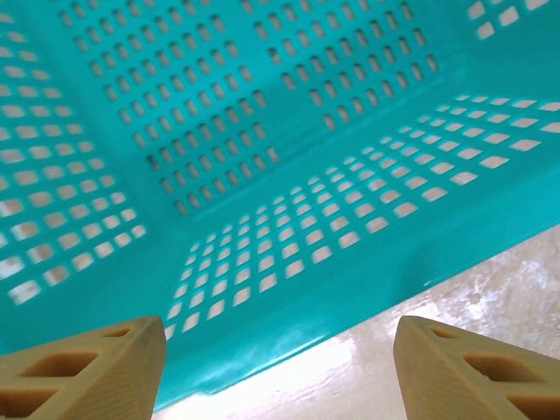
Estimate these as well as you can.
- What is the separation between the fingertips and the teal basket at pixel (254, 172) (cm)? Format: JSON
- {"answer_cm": 11.9}
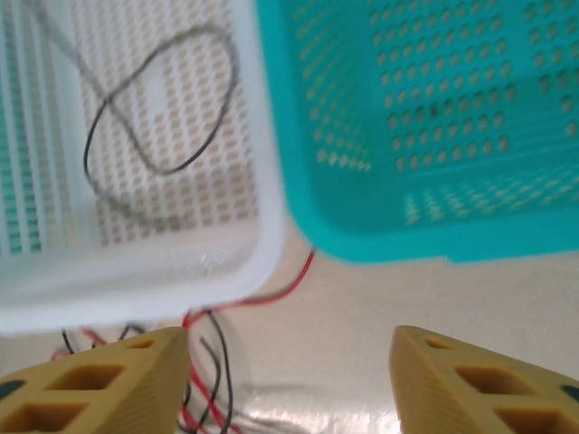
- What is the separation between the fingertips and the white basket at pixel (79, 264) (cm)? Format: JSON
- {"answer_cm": 28.8}
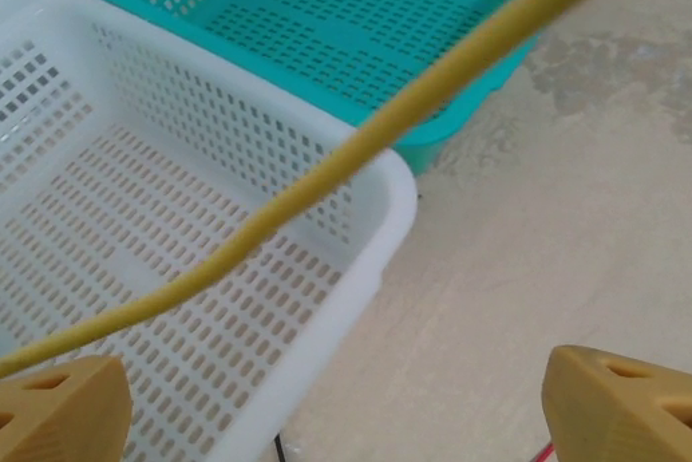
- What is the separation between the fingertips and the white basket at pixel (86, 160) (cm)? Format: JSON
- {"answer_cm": 40.4}
